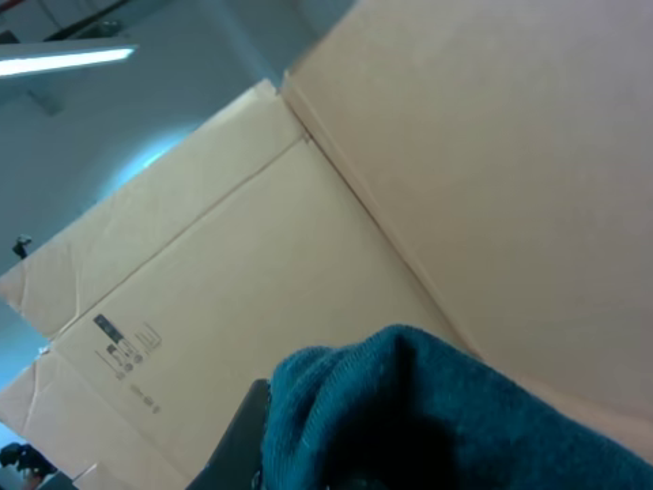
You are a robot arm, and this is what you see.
Q1. How big is the depth gap between the spot at pixel (x=80, y=187) and the spot at pixel (x=567, y=71)? Use meters. Format: JSON
A1. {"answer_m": 3.11}

Q2. What's the camera depth reading for the spot at pixel (x=521, y=232)? Use meters. Format: JSON
A2. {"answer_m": 0.63}

Q3. Please tell me the depth of the spot at pixel (x=49, y=66) as seen from the camera. Use meters. Format: JSON
A3. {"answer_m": 3.31}

Q4. Tell me the distance from the viewpoint to the spot at pixel (x=478, y=279). Use meters. Format: JSON
A4. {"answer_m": 0.78}

Q5. From the spot at pixel (x=80, y=187), how far is the spot at pixel (x=113, y=79)? Use meters. Format: JSON
A5. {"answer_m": 0.96}

Q6. What's the depth to the spot at pixel (x=289, y=29)? Use meters. Format: JSON
A6. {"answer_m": 3.90}

Q7. depth of the spot at pixel (x=113, y=79)
Use meters. Format: JSON
A7. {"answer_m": 3.59}

